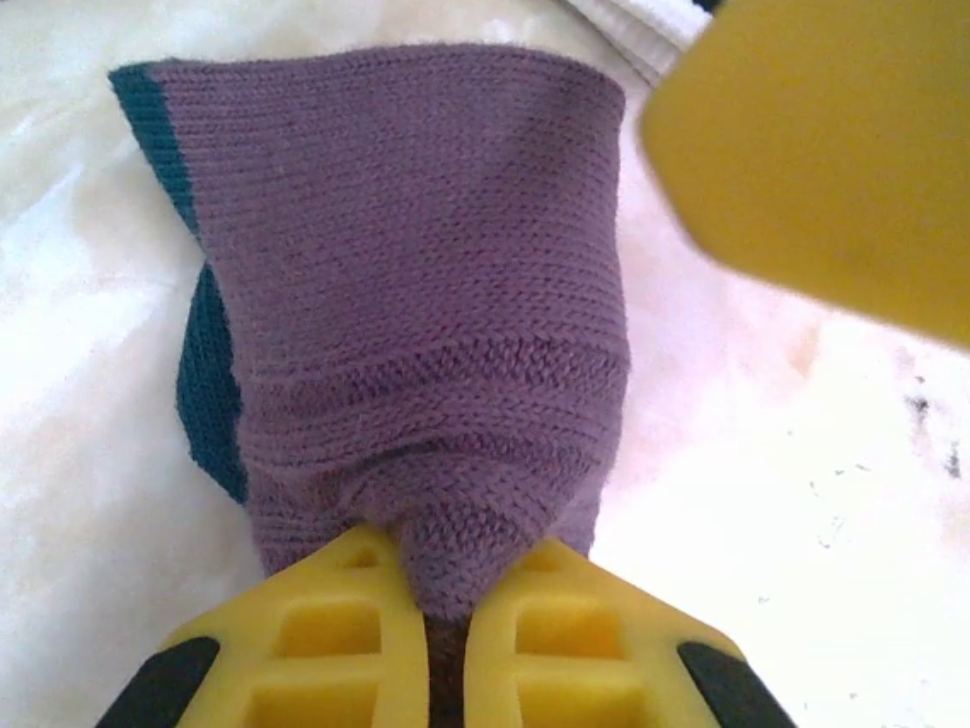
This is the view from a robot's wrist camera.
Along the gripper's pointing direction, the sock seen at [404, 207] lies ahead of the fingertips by 1.9 cm.
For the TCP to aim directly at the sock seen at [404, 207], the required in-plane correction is 0.6 cm left and 4.7 cm up.
